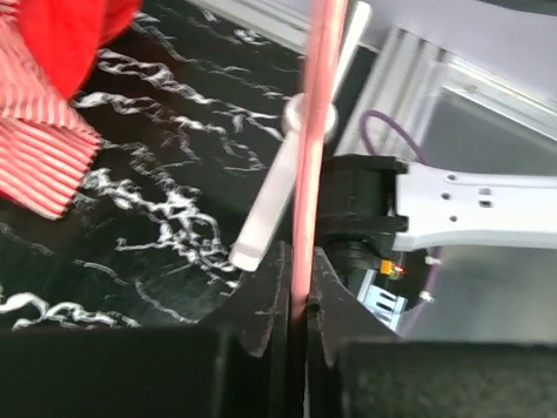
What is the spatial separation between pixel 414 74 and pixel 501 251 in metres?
0.25

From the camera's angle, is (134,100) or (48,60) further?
(134,100)

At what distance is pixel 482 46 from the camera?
22.36 inches

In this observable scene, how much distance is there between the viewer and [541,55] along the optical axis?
0.54 metres

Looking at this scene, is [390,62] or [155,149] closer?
[155,149]

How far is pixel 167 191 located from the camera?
485 millimetres

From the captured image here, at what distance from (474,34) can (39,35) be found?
0.50 meters

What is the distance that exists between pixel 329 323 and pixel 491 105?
58.2cm

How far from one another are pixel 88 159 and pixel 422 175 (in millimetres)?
327

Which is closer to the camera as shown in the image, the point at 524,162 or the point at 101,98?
the point at 101,98

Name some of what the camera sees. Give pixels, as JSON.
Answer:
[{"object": "thin pink hanger bar", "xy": [317, 122]}]

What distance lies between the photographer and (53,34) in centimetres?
46.8

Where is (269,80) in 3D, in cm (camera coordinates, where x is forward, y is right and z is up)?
(54.7, -1.0, 15.4)

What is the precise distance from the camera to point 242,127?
1.710 feet

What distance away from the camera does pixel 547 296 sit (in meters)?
0.49

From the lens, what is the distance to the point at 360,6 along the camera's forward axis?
1.855 ft

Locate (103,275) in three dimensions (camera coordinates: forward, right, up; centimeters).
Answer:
(45.0, -16.6, -6.3)

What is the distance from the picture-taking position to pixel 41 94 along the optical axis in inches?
16.82
